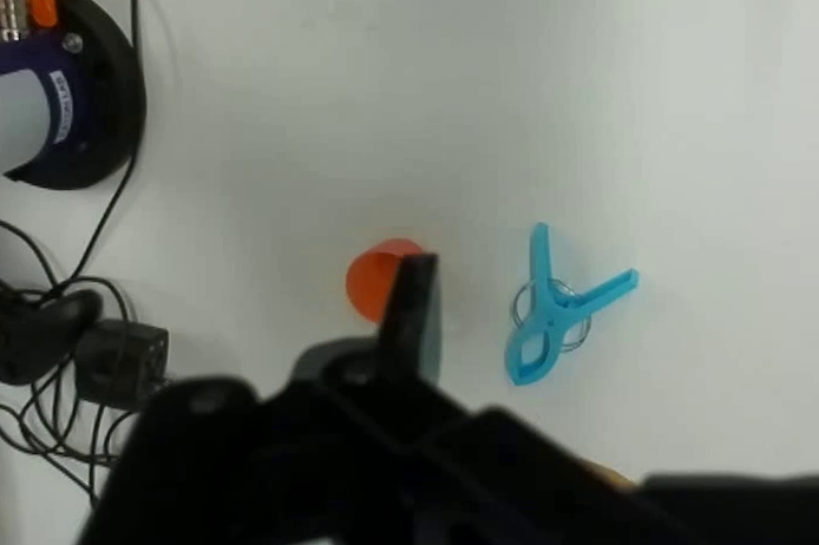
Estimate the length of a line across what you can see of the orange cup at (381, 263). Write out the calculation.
Physical size ~ 6.0 cm
Endpoints: (355, 310), (397, 238)
Apparent size = sqrt((397 - 355)**2 + (310 - 238)**2) = 83 px
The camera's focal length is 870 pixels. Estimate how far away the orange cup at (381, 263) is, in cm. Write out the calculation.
Depth = focal length * physical size / apparent size = 870 * 6.0 / 83 = 62.9 cm
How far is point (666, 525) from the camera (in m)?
0.079
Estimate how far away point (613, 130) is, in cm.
58.6
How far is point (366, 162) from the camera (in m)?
0.627
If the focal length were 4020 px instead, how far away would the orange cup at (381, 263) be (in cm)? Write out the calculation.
Depth = focal length * physical size / apparent size = 4020 * 6.0 / 83 = 290.6 cm
